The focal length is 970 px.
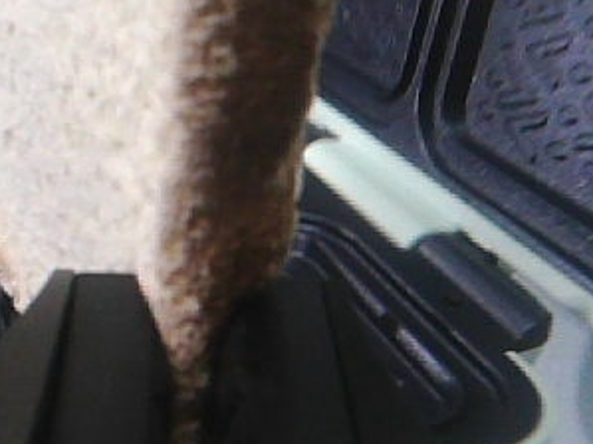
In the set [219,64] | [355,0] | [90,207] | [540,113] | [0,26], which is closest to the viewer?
[219,64]

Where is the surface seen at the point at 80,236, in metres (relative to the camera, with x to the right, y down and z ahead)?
(-0.033, 0.002, 0.145)

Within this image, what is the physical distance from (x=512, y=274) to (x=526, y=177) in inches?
1.23

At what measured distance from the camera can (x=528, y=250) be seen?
0.31m

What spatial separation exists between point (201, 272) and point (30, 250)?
77mm

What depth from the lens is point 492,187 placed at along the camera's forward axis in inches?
12.65

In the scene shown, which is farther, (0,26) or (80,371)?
(0,26)

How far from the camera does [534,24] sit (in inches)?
11.96

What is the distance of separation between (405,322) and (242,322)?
0.20m

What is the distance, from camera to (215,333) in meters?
0.10

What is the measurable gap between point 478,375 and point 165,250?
0.19 meters

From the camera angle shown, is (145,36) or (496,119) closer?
(145,36)

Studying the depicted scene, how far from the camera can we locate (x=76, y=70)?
0.441 ft

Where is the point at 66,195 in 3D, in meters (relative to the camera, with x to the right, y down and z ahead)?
(-0.035, -0.004, 0.148)

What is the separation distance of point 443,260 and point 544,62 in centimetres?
7.0

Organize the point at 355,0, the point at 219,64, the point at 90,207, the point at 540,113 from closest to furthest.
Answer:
the point at 219,64 < the point at 90,207 < the point at 540,113 < the point at 355,0

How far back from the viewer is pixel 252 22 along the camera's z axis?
8.8cm

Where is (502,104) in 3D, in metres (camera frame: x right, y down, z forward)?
(0.066, -0.038, 0.317)

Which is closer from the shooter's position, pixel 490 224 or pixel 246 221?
pixel 246 221

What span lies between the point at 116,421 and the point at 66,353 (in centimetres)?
1.2

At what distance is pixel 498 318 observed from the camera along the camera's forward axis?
11.75 inches

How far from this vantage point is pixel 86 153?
137 millimetres

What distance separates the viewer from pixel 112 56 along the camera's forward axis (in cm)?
12.2
